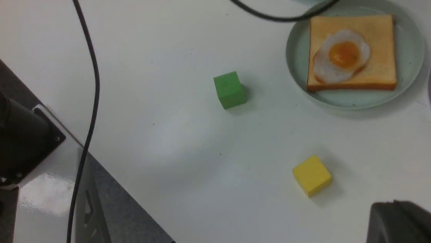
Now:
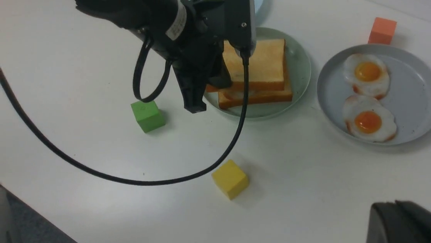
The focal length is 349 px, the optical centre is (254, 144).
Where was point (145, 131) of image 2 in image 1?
[225, 108]
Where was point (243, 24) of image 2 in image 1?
moved
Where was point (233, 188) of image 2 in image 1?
[316, 188]
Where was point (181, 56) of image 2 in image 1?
moved
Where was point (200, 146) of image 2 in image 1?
[281, 132]
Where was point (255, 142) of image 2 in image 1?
[343, 135]
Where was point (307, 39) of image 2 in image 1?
[422, 13]
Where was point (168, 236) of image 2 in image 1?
[240, 225]
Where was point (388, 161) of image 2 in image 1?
out of view
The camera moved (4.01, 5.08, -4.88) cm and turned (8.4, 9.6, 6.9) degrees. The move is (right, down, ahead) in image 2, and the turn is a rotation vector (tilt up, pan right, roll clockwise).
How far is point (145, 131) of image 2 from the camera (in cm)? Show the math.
Same point in image 1: (225, 108)
Lens distortion: small
Without the rotation = (225, 108) rotated by (-8.4, -9.6, -6.9) degrees = (164, 166)
Shift in y = 166 - 131 = 35 px
Pixels from centre = 166 - 144 = 22 px
Depth = (focal length * move down - pixels from centre * move ahead) / shift = (349 * 5.08 - 22 * (-4.88)) / 35 = (1772.92 - (-107.36)) / 35 = 1880.28 / 35 = 53.7 cm
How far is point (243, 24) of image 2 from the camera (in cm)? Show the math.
Same point in image 1: it moved, so can't triangulate
Estimated depth ≈ 38.7 cm
